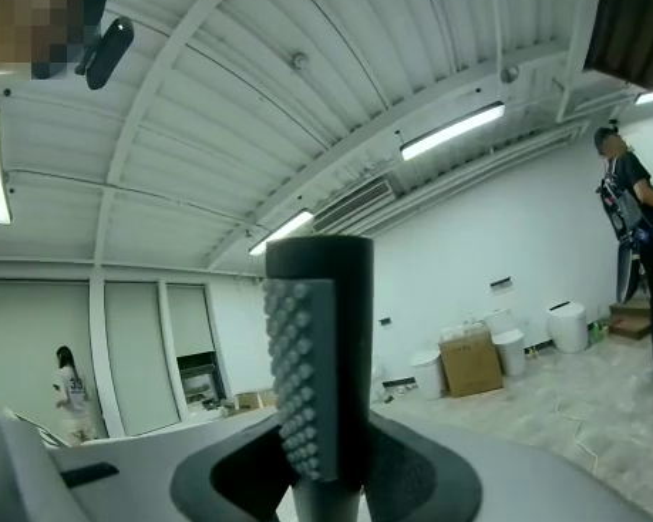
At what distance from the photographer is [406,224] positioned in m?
3.40

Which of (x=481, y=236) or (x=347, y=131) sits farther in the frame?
(x=481, y=236)

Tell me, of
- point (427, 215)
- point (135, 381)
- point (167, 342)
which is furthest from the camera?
point (427, 215)

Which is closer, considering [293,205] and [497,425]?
[497,425]

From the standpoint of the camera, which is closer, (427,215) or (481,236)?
(481,236)

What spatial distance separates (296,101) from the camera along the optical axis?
66.06 inches

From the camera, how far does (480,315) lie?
255.9 cm

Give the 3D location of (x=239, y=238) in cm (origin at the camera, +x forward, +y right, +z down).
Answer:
(293.6, -121.8, -34.2)

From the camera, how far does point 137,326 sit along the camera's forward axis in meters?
2.39

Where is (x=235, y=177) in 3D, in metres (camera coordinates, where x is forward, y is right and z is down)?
(2.242, -0.988, -0.944)

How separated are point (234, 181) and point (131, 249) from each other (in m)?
1.86

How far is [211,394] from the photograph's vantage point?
288.3 cm

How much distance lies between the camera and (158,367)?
2.35 meters

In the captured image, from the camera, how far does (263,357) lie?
12.198ft

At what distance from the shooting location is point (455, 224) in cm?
296.6

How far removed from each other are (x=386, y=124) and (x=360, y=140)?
289 mm

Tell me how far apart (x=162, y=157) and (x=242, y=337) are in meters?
3.07

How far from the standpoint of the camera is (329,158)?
2230 millimetres

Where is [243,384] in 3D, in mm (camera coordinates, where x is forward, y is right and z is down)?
(3126, -1429, 2071)

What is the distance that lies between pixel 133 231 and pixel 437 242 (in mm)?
4208

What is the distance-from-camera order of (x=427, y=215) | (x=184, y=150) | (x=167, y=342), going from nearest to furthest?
(x=184, y=150)
(x=167, y=342)
(x=427, y=215)

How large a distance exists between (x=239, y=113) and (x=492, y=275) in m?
3.47

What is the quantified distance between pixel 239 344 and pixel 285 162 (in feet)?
9.90
